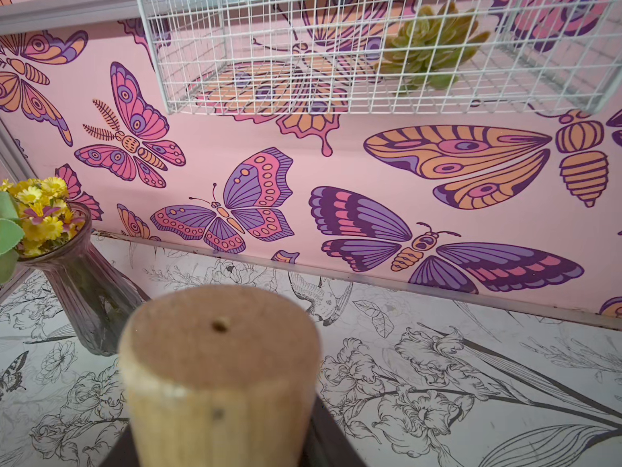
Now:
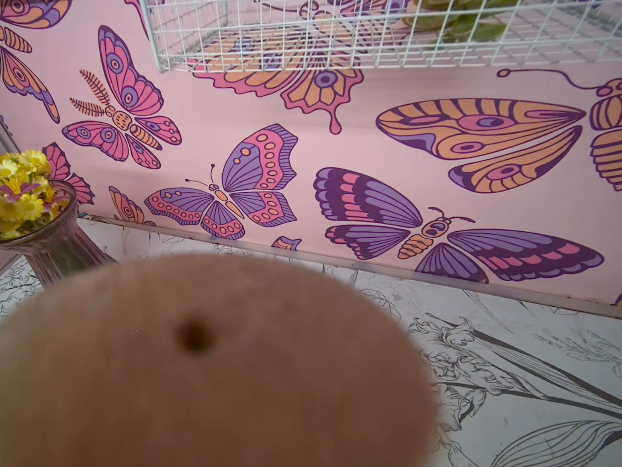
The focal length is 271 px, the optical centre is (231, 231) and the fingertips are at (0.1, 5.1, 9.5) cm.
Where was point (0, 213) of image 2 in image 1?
[27, 234]
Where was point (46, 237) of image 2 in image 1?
[64, 254]
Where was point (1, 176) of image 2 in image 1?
[27, 201]
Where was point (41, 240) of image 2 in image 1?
[59, 257]
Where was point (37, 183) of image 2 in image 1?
[57, 206]
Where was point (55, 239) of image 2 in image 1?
[72, 256]
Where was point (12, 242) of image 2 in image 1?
[35, 259]
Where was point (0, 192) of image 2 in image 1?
[25, 215]
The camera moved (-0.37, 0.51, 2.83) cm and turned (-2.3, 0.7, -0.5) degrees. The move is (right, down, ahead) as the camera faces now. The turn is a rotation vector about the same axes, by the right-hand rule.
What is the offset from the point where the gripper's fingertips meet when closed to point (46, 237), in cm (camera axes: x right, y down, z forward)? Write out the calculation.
Match in image 1: (64, 254)
Lens distortion: small
Corrected for the turn = (64, 254) rotated by (2.3, -0.7, 0.5) degrees = (60, 242)
Disparity in x = 60 - 46 = 14 px
Pixels from centre = 60 - 231 = -171 px
Depth = (focal length × move right - pixels from centre × move ahead) / disparity = (271 × (-0.37) - (-171) × 2.83) / 14 = (-100.27 - (-483.93)) / 14 = 383.66 / 14 = 27.4 cm
Right of the camera = (x - centre x) × depth / focal length = (46 - 231) × 27.4 / 271 = -18.7 cm
Down from the camera = (y - centre y) × depth / focal length = (237 - 231) × 27.4 / 271 = 0.6 cm
Offset = (right, down, depth) - fingertips = (-18.7, 0.6, 27.4) - (0.1, 5.1, 9.5) = (-18.8, -4.5, 17.9) cm
Would closing now pinch that exact spot? no
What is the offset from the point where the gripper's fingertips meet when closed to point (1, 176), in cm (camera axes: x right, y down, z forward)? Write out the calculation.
Match in image 1: (27, 201)
Lens distortion: small
Corrected for the turn = (27, 201) rotated by (2.3, -0.7, 0.5) degrees = (21, 188)
Disparity in x = 21 - 1 = 20 px
Pixels from centre = 21 - 231 = -210 px
Depth = (focal length × move right - pixels from centre × move ahead) / disparity = (271 × (-0.37) - (-210) × 2.83) / 20 = (-100.27 - (-594.3)) / 20 = 494.03 / 20 = 24.7 cm
Right of the camera ≈ -21.0 cm
Down from the camera ≈ -4.6 cm
Offset = (right, down, depth) - fingertips = (-21.0, -4.6, 24.7) - (0.1, 5.1, 9.5) = (-21.1, -9.7, 15.2) cm
Would closing now pinch that exact spot? no
